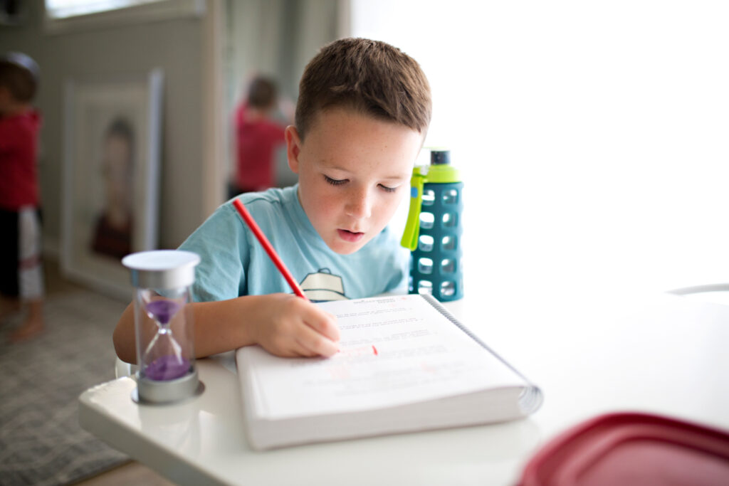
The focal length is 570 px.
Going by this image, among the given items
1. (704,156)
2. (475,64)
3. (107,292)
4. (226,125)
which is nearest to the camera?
(704,156)

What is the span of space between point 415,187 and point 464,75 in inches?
35.0

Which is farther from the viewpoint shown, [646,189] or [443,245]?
[646,189]

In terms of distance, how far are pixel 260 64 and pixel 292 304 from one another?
181cm

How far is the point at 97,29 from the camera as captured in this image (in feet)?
10.2

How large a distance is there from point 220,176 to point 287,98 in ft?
1.64

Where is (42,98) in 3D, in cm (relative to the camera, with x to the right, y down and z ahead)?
(-203, -91, 361)

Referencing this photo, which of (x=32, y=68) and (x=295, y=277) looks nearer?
(x=295, y=277)

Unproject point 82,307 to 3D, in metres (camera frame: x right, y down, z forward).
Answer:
(-1.33, 0.30, 2.69)

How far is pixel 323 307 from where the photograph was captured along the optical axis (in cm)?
71

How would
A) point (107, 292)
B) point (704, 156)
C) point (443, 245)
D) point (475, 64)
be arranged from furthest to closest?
point (107, 292) > point (475, 64) > point (704, 156) > point (443, 245)

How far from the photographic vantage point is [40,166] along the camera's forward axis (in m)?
3.68

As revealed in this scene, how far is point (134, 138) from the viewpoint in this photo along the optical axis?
9.09 ft

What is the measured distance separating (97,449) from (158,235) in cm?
148

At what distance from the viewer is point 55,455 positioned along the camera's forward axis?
60.0 inches

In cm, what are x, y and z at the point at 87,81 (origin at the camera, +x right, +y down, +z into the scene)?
(-150, -88, 310)

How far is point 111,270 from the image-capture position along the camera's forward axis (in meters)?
2.88

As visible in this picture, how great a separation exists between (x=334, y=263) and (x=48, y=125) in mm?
3325

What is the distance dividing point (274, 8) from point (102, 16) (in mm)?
1422

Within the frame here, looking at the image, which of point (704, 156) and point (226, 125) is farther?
point (226, 125)

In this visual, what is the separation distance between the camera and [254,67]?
87.7 inches

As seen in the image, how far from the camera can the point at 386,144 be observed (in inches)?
30.7

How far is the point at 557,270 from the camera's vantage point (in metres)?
1.57
